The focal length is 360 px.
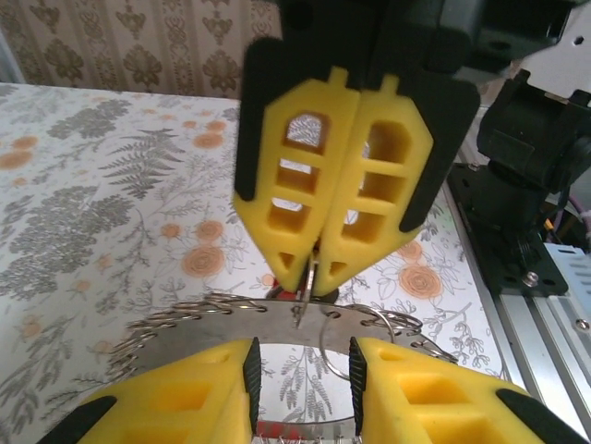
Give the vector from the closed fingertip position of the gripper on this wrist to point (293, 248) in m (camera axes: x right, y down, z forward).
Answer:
(-0.003, -0.027, 0.006)

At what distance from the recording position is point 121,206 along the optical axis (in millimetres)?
388

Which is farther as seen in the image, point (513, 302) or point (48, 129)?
point (48, 129)

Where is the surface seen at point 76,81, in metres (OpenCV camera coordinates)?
(-0.411, -0.259, 0.657)

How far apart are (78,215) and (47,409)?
0.202m

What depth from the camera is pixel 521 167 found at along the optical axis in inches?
11.96

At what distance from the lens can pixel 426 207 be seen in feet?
0.301

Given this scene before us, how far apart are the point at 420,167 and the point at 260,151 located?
0.126 ft

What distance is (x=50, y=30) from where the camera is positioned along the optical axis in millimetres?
598

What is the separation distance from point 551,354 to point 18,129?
0.669 metres

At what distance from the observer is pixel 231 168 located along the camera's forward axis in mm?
448

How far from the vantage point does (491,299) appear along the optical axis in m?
0.322

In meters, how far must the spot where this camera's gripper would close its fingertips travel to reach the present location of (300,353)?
0.193

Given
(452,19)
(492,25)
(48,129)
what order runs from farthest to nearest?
(48,129) > (492,25) > (452,19)

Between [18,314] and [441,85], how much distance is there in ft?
1.150

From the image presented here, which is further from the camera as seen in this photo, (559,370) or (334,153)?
(559,370)

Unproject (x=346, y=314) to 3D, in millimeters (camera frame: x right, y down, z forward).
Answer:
(15, 28, 112)

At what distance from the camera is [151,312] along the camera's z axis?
296 millimetres

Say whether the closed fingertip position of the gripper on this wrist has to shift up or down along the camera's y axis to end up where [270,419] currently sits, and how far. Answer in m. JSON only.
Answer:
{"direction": "down", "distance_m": 0.098}

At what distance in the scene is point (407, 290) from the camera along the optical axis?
323mm

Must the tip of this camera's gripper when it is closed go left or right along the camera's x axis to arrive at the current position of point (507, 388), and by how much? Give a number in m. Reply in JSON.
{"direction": "right", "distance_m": 0.036}

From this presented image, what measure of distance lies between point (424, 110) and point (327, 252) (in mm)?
44

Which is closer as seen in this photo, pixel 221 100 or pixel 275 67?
pixel 275 67

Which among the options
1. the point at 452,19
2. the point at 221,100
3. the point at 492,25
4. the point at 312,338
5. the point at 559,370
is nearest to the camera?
the point at 452,19

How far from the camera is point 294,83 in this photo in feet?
0.255

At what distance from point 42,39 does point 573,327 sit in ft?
2.762

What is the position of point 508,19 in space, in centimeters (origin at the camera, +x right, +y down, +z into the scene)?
(5.3, -5.1, 9.0)
